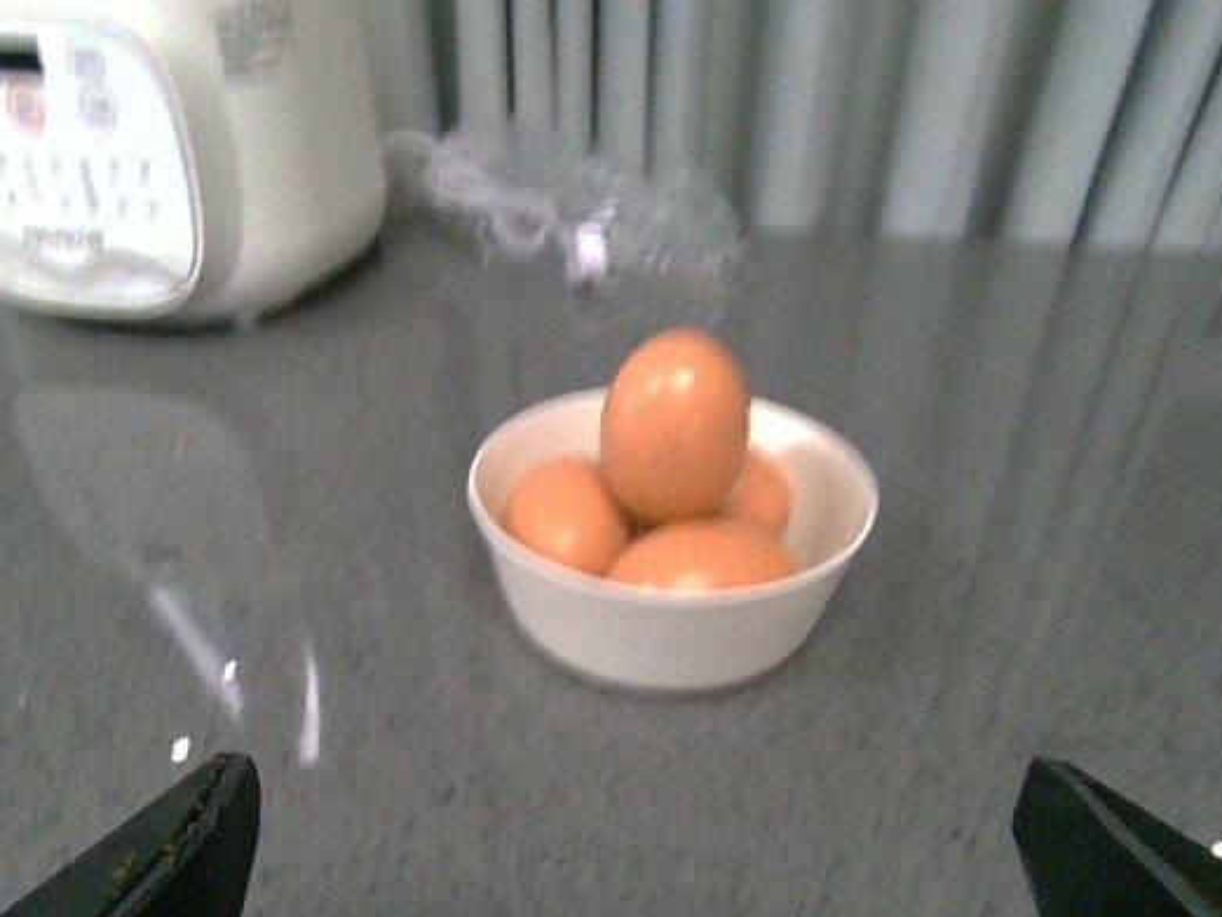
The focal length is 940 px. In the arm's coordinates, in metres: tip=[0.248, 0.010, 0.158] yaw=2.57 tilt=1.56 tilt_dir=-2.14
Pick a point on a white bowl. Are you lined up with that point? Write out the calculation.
White bowl: at (625, 634)
Where the gripper would land if lowered straight down: below the image
Offset right in the image ~ 0.010 m
Offset up in the image ~ 0.128 m
Image right, in the arm's axes = (cos(yaw), sin(yaw)) = (cos(2.57), sin(2.57)) = (-0.841, 0.541)
Image up, in the arm's axes = (-sin(yaw), cos(yaw)) = (-0.541, -0.841)
Move = offset right * image right + offset up * image up = 0.010 * (-0.841, 0.541) + 0.128 * (-0.541, -0.841) = (-0.078, -0.102) m
Target = tip + move = (0.248, 0.010) + (-0.078, -0.102) = (0.170, -0.092) m
Length of the move = sqrt((-0.078)**2 + (-0.102)**2) = 0.128 m
Lined up (within 0.02 m)? 0.128 >= 0.02, so no
